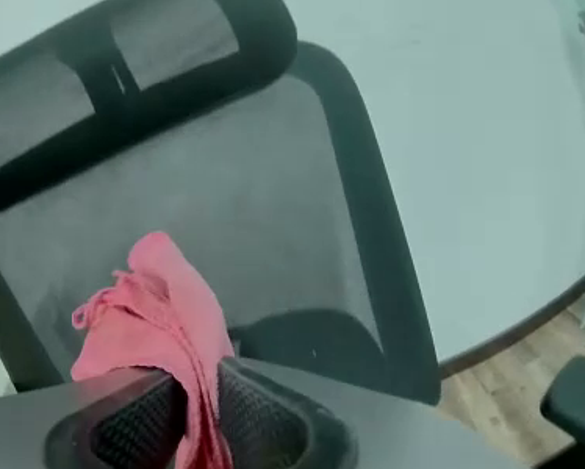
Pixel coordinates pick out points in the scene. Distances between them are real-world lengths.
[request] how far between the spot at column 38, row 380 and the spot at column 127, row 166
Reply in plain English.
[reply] Around 26.2 cm, point to point.
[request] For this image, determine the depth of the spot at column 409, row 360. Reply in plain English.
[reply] Close to 24.6 cm.
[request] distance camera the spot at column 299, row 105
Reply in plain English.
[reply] It's roughly 25.7 cm from the lens.
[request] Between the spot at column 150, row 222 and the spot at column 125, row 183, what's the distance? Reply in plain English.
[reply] approx 5.1 cm
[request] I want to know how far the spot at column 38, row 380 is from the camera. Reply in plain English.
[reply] It's 12.7 cm away.
